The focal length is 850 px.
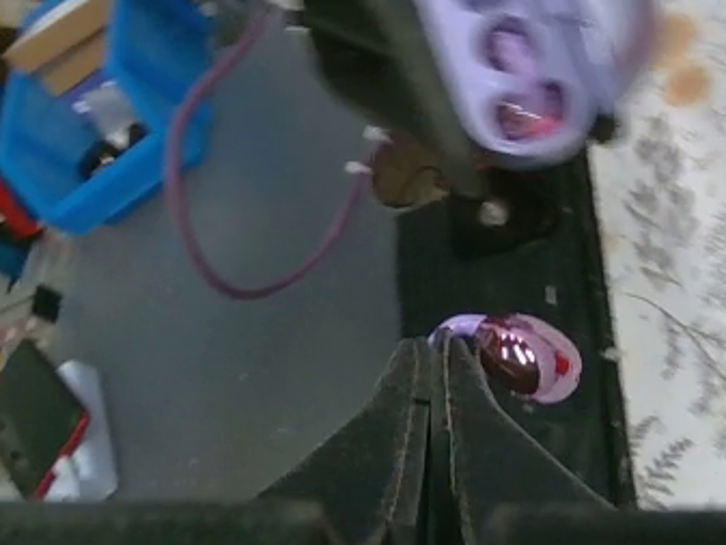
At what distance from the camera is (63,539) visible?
3.5cm

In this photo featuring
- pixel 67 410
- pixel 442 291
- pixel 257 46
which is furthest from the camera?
pixel 257 46

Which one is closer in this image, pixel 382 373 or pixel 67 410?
pixel 382 373

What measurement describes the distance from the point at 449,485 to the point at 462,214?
444 mm

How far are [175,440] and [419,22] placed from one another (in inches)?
18.68

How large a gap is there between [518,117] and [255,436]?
1.364 ft

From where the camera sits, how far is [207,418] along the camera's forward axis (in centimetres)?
59.4

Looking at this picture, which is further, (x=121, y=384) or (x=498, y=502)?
(x=121, y=384)

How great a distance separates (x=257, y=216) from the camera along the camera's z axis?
665mm

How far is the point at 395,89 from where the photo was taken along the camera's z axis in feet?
0.685

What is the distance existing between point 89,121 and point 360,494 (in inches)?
31.82

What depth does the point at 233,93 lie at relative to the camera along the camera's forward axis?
0.772 meters

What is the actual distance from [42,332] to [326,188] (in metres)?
0.323

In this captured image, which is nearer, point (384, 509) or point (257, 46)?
point (384, 509)

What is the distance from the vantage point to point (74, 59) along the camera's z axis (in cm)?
80.0

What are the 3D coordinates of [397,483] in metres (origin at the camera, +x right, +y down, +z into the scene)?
(0.003, 0.020, 0.082)

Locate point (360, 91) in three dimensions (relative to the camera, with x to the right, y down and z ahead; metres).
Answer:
(0.000, -0.048, 0.225)

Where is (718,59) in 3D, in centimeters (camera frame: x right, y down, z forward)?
(19.9, -11.9, 45.3)

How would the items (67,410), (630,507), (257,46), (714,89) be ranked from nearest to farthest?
(630,507), (714,89), (67,410), (257,46)

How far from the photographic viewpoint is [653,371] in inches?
15.69

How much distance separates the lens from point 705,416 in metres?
0.373

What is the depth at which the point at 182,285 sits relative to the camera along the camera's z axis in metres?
0.686

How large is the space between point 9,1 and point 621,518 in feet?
9.032
